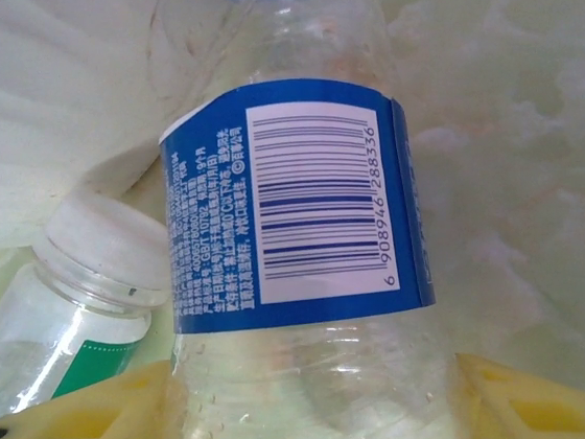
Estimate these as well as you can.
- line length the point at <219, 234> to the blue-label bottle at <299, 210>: 1.4 centimeters
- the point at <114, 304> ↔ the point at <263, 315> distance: 6.5 centimeters
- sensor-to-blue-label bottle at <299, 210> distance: 6.6 centimeters
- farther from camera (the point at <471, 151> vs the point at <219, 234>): The point at <471, 151>
